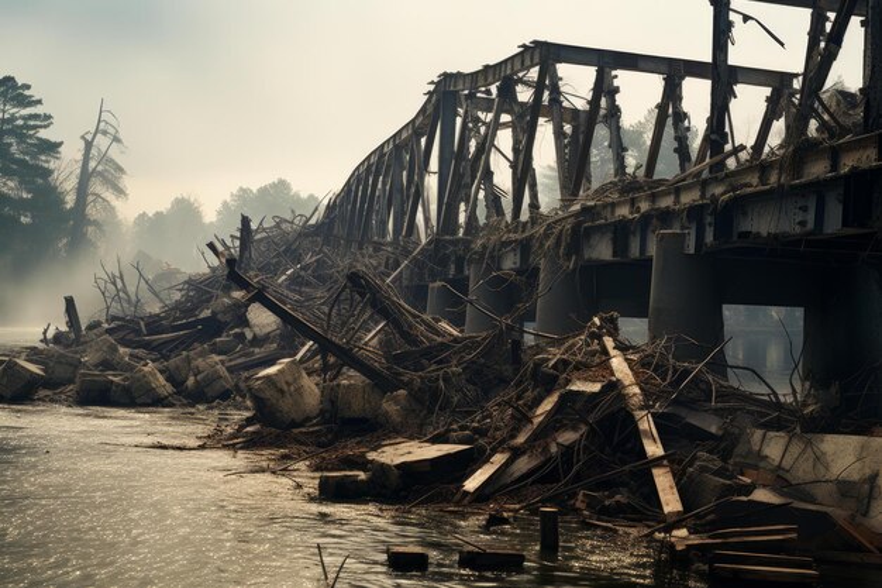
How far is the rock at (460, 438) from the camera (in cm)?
1182.0
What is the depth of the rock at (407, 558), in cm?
775.0
